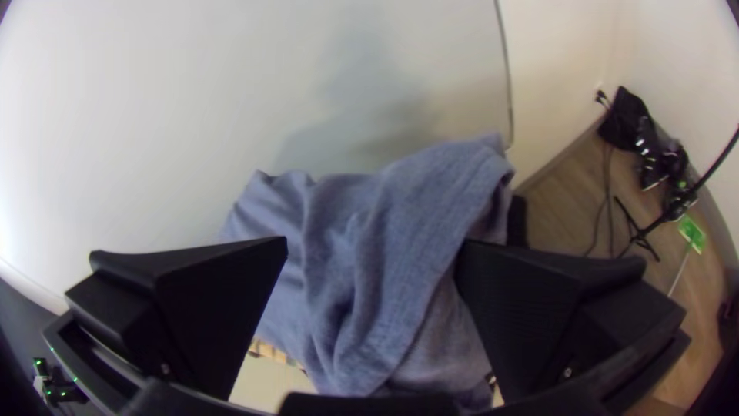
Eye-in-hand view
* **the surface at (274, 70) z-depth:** 34.3 centimeters.
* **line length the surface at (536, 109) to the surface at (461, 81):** 34.1 centimeters.
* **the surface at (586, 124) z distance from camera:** 87.5 centimeters.
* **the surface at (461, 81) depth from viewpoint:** 47.7 centimeters.
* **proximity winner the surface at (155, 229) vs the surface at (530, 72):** The surface at (155, 229).
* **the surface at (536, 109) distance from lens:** 63.7 centimeters.
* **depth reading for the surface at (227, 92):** 33.3 centimeters.
